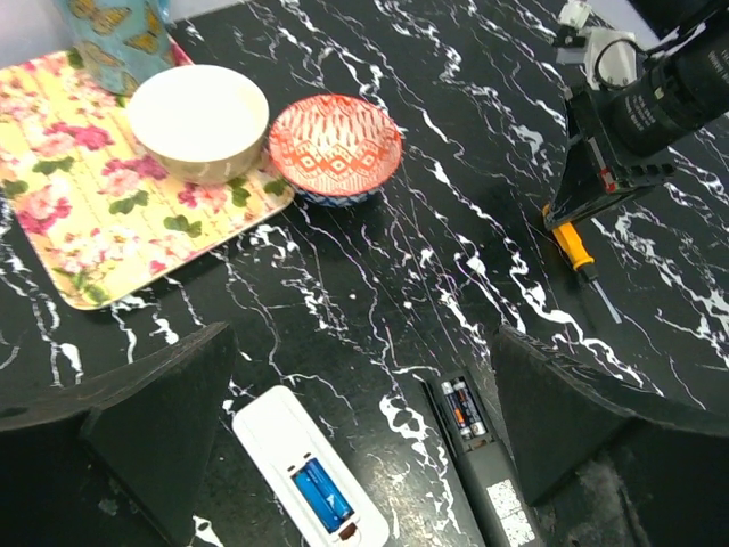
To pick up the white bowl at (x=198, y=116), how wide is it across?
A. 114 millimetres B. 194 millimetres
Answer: A
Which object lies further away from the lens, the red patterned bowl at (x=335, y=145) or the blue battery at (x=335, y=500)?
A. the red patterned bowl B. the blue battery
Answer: A
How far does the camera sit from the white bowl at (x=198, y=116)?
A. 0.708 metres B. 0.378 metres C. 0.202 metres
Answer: B
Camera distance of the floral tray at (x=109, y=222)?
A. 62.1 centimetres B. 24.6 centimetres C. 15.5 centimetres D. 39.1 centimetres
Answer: D
